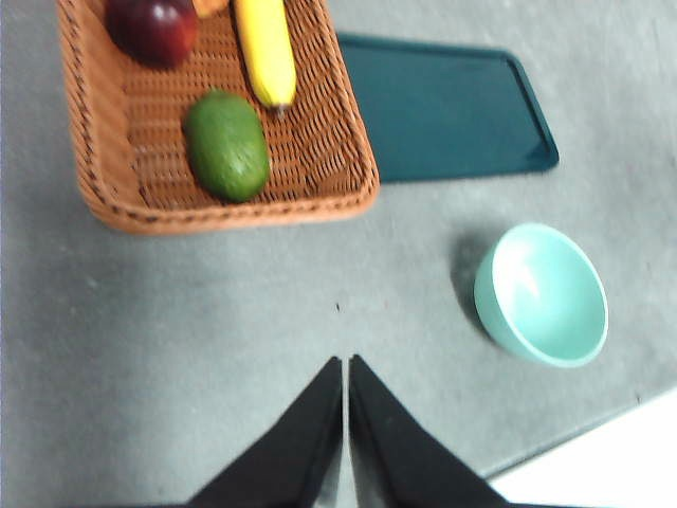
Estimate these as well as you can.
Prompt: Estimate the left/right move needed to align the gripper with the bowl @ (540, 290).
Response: right by 18.8cm

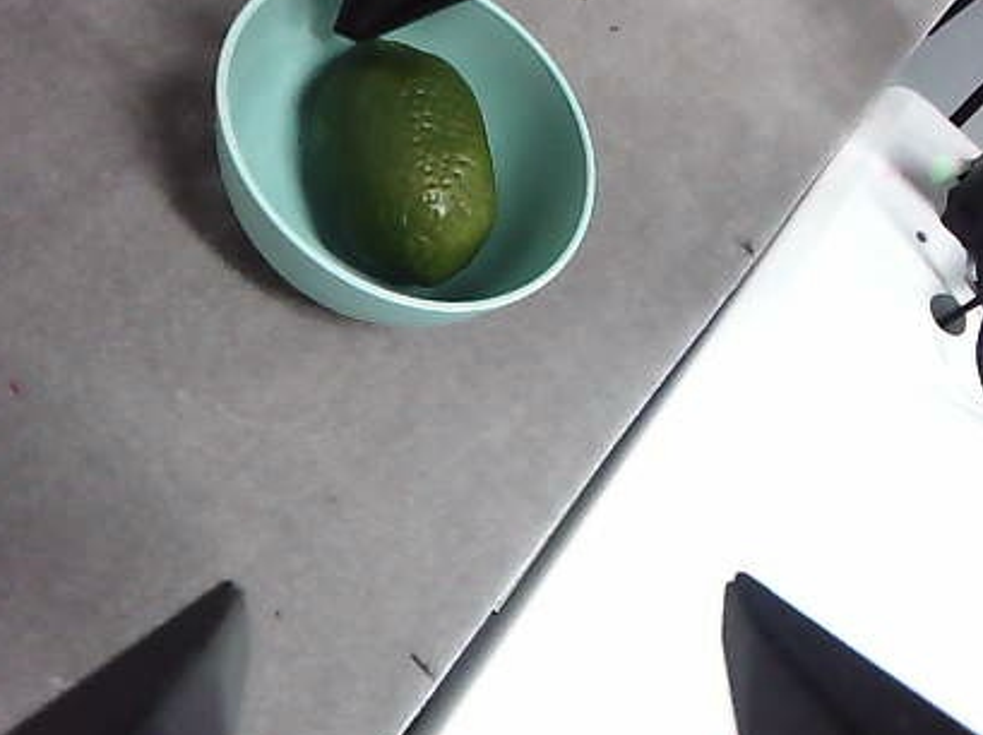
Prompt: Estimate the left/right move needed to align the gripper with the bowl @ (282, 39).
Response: left by 6.6cm

